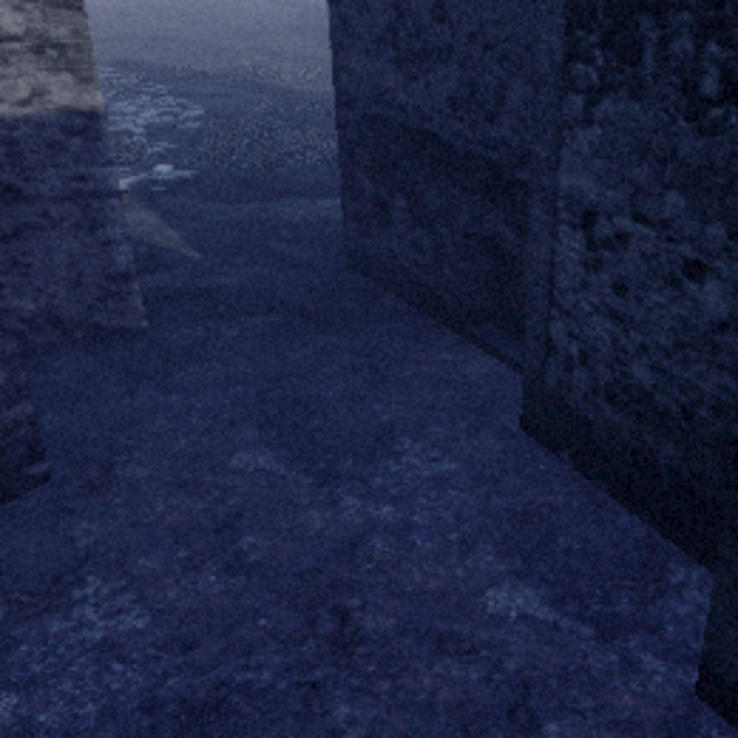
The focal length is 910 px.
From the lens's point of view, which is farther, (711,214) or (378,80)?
(378,80)

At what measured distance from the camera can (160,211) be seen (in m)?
17.9

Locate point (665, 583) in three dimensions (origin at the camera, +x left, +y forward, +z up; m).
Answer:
(-2.44, 7.05, -1.76)

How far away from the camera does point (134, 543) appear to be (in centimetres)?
808

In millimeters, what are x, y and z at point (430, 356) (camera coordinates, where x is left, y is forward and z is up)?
(-831, 11647, 112)

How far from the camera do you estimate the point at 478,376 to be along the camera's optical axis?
36.3 feet

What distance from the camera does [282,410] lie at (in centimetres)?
1036

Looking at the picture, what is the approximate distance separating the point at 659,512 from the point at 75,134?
7.87 meters

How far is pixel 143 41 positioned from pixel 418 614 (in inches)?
1538

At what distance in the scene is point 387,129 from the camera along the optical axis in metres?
12.8

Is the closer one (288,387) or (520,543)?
(520,543)

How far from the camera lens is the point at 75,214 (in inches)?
471

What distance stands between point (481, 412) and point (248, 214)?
8.90 meters

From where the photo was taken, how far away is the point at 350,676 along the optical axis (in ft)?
20.7

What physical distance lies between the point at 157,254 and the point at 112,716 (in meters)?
10.3

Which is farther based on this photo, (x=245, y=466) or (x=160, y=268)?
(x=160, y=268)

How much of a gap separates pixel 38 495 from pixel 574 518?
4811 mm

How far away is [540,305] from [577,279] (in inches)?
27.9

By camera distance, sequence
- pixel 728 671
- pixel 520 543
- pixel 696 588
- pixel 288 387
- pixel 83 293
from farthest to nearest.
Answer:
pixel 83 293, pixel 288 387, pixel 520 543, pixel 696 588, pixel 728 671

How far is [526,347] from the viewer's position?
9.30 metres

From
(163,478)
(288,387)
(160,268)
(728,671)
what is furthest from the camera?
(160,268)

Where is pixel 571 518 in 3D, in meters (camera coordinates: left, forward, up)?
(-1.86, 8.05, -1.36)

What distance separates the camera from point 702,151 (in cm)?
656
